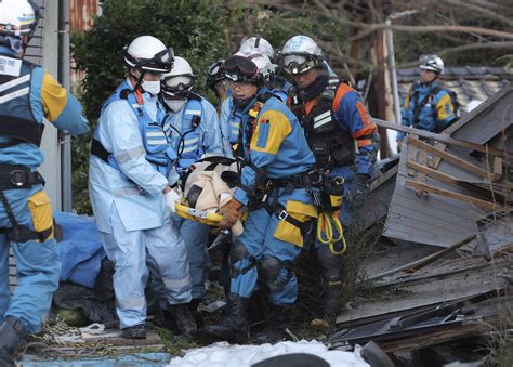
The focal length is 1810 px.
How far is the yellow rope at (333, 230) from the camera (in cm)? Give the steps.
Edge pixels: (324, 212), (335, 255)
Real span ≈ 33.7 cm
Span in the image = √((335 - 324)² + (255 - 212)²) = 44 px
Distance from the camera = focal length · real span / span in the image = 1810 · 33.7 / 44 = 1386.3 cm
